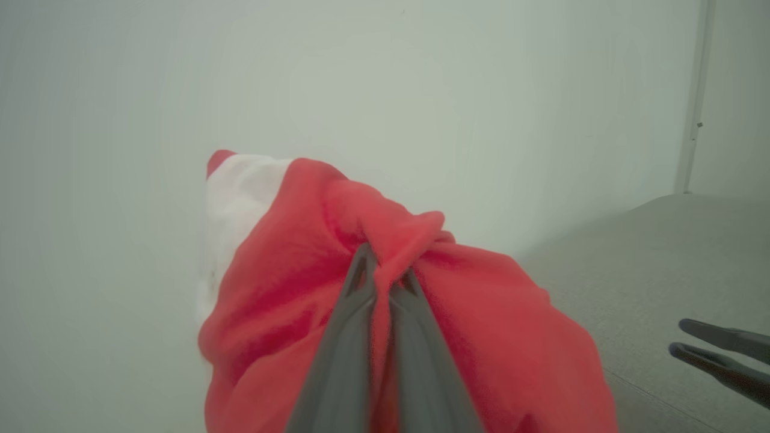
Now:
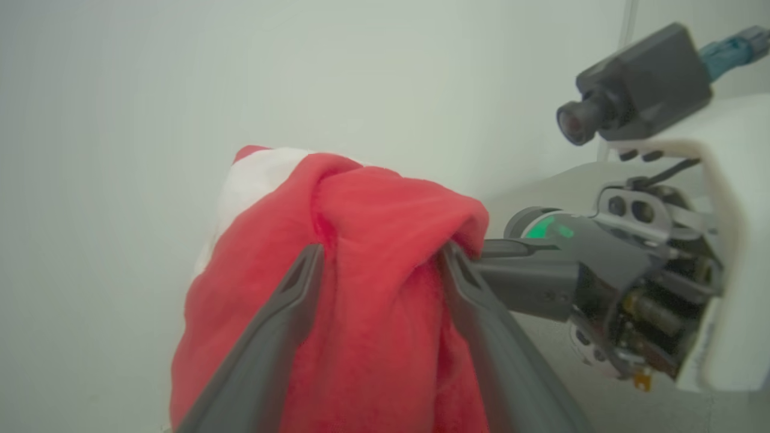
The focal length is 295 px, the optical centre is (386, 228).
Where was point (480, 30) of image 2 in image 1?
[544, 57]
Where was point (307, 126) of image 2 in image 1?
[373, 165]
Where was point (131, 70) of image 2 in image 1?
[221, 125]
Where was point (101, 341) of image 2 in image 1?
[184, 369]
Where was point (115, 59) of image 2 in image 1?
[208, 117]
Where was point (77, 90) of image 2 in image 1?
[175, 146]
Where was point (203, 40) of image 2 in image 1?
[282, 94]
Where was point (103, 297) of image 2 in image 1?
[188, 330]
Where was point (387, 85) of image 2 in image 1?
[449, 120]
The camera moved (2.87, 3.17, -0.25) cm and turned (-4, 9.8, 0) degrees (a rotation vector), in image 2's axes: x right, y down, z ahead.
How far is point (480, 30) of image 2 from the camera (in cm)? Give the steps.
Same point in image 1: (544, 57)
Lens distortion: small
Corrected for the turn = (544, 57) rotated by (4, -9.8, 0) degrees = (489, 42)
Parallax in y = 42 - 30 = 12 px
Pixels from centre = 42 - 228 = -186 px
Depth = (focal length * move down - pixels from centre * move ahead) / parallax = (295 * 3.17 - (-186) * (-0.25)) / 12 = (935.15 - 46.5) / 12 = 888.65 / 12 = 74.1 cm
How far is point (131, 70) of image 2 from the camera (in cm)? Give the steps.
Same point in image 1: (221, 125)
Lens distortion: too large to triangulate
Depth by eye ~ 38.5 cm
